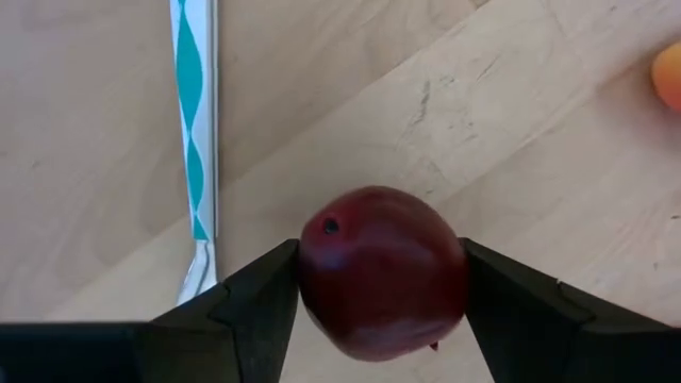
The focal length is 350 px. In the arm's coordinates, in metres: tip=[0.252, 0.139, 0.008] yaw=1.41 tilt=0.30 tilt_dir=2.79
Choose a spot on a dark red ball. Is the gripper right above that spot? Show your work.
Dark red ball: pixel (381, 271)
Where the gripper would land: (375, 251)
Gap right in the image ≈ -0.002 m
Gap up in the image ≈ 0.002 m
Image right, in the arm's axes = (cos(yaw), sin(yaw)) = (cos(1.41), sin(1.41)) = (0.160, 0.987)
Image up, in the arm's axes = (-sin(yaw), cos(yaw)) = (-0.987, 0.160)
Move = gap right · image right + gap up · image up = -0.002 · (0.160, 0.987) + 0.002 · (-0.987, 0.160) = (-0.002, -0.002) m
Target = tip + move = (0.252, 0.139) + (-0.002, -0.002) = (0.250, 0.137) m
Length of the move = √((-0.002)² + (-0.002)²) = 0.003 m
Lined up (within 0.02 m)? 0.003 < 0.02, so yes
